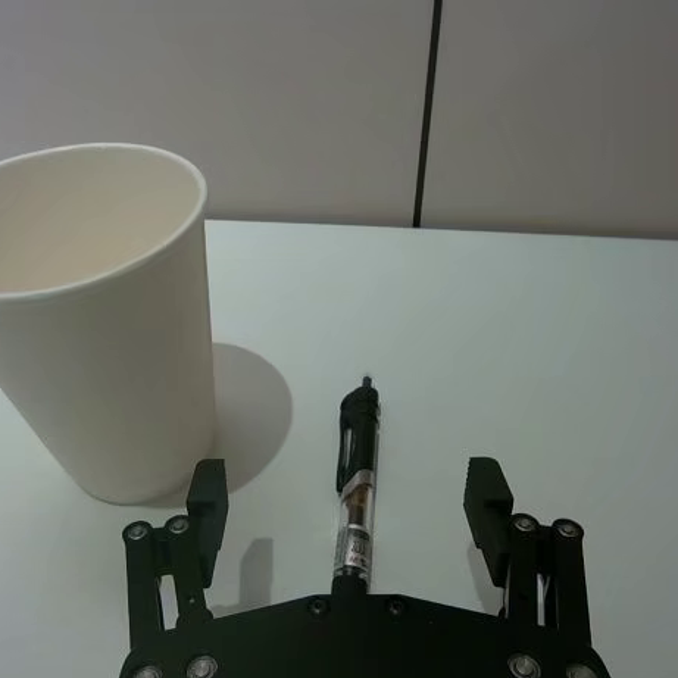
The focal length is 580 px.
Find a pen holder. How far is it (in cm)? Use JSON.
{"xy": [71, 322], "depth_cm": 14.8}
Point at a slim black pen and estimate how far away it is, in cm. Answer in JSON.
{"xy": [359, 443], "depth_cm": 23.0}
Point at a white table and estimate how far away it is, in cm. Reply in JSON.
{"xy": [633, 337], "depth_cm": 28.5}
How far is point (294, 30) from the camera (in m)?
0.300
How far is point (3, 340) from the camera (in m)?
0.149
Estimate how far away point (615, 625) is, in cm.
18.8
